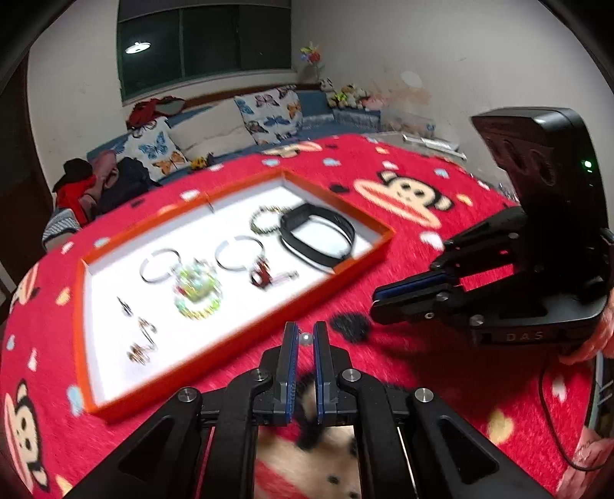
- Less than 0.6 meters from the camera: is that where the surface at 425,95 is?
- No.
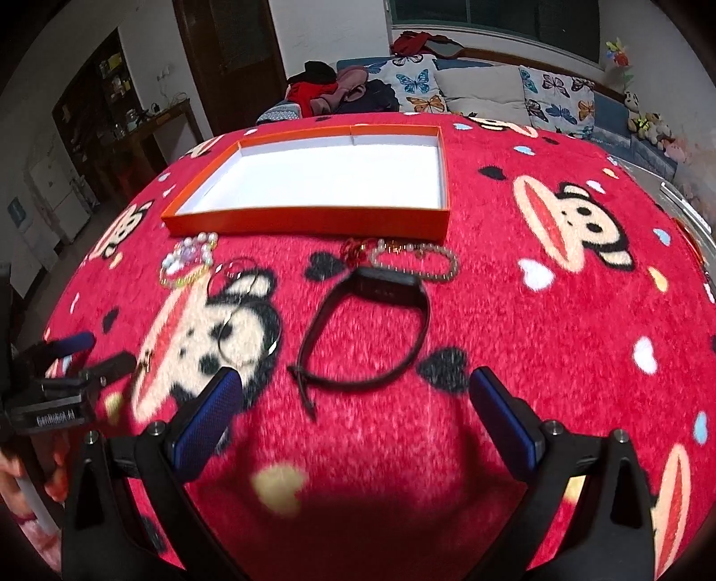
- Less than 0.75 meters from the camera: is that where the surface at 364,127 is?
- Yes.
